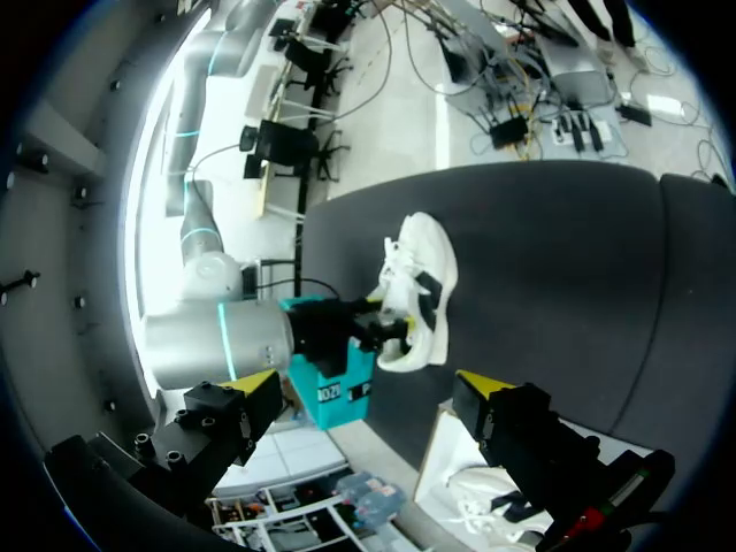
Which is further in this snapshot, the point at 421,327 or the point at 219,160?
the point at 219,160

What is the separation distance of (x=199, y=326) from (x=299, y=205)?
3338 millimetres

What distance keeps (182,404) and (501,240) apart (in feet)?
14.337

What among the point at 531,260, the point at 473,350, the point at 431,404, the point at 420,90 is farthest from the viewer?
the point at 420,90

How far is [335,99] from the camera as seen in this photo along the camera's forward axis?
251.0cm

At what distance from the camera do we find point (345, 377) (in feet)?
1.953

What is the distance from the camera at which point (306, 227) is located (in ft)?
3.458

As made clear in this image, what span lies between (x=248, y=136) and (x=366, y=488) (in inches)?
140.35

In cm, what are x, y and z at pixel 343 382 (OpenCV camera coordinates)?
(-6.9, 25.9, 59.4)

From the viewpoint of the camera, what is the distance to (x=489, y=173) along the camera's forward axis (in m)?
0.335

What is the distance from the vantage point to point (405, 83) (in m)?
1.460

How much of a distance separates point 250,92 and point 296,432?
5.045 metres

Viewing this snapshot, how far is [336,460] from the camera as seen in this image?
2.532 meters

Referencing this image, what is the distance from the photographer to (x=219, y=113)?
2270 millimetres

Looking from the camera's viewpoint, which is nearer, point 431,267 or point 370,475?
point 431,267

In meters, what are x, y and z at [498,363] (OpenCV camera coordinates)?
(0.207, 0.130, 0.336)

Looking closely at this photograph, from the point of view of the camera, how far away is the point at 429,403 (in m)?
0.465

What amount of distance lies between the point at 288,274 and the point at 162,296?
6.128 ft

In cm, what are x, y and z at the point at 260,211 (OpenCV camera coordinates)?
(-126.5, -83.3, 252.8)

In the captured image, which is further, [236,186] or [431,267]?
[236,186]

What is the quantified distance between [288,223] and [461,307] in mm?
3149

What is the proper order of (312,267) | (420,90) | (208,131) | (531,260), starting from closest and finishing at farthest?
(531,260) → (312,267) → (420,90) → (208,131)

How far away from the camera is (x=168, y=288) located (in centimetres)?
237.8
